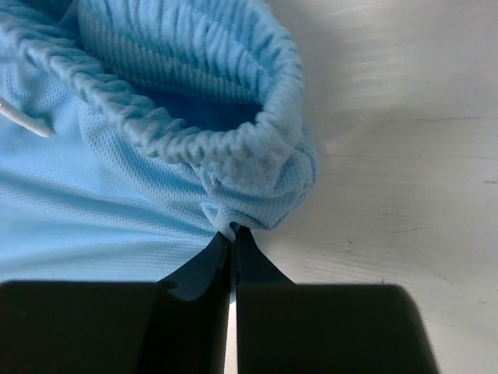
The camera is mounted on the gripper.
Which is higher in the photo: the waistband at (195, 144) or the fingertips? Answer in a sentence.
In the photo, the waistband at (195, 144) appears higher than the fingertips.

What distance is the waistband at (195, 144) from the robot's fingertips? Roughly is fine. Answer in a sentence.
The gap from the gripper tips to the waistband at (195, 144) is around 2 inches.

